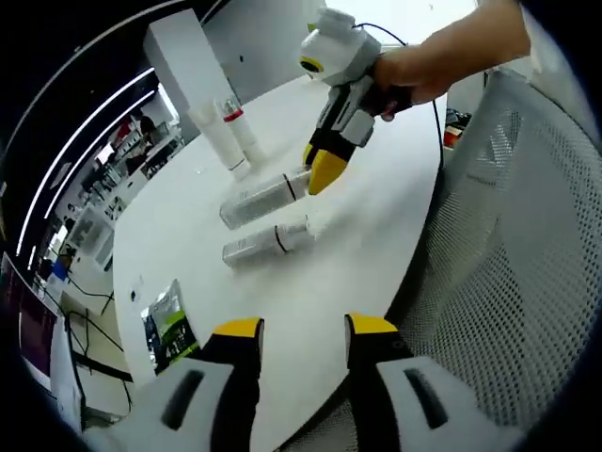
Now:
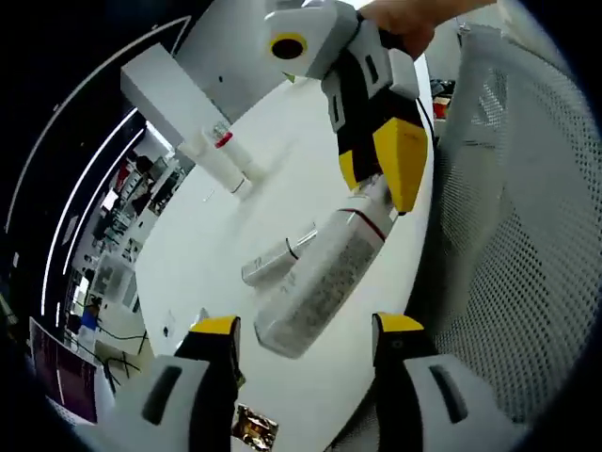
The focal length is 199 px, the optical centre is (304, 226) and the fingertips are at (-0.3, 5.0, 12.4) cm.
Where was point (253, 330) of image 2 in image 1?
[224, 312]
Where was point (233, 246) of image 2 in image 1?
[219, 223]
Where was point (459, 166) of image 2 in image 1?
[458, 194]
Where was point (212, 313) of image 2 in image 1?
[184, 286]
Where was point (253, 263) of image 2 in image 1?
[236, 243]
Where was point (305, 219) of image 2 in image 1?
[298, 211]
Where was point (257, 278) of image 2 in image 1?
[237, 259]
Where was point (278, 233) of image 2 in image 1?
[269, 218]
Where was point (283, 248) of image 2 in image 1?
[271, 234]
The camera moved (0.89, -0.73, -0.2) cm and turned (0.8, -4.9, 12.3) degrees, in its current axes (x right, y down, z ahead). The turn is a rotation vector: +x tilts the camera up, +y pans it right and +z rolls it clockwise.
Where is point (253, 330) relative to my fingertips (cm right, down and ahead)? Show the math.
Match in image 1: (224, 312)
Lens distortion: too large to triangulate
Depth ~ 22.7 cm
Right of the camera ~ -6.7 cm
Down from the camera ~ 13.6 cm
From the fingertips = (right, down, depth) - fingertips = (-6.7, 13.6, 22.7) - (-0.3, 5.0, 12.4) = (-6.4, 8.6, 10.3) cm
Would closing now pinch that exact spot? no
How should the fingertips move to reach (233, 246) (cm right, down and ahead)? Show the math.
Match in image 1: (219, 223)
Lens distortion: small
Without the rotation = (219, 223) rotated by (-0.8, 4.9, -12.3) degrees = (240, 242)
Shift in x = 240 - 233 = 7 px, too small to triangulate
Depth ~ 34.6 cm
Right of the camera ~ -13.0 cm
Down from the camera ~ 3.6 cm
From the fingertips = (right, down, depth) - fingertips = (-13.0, 3.6, 34.6) - (-0.3, 5.0, 12.4) = (-12.7, -1.4, 22.2) cm
Would closing now pinch that exact spot? no
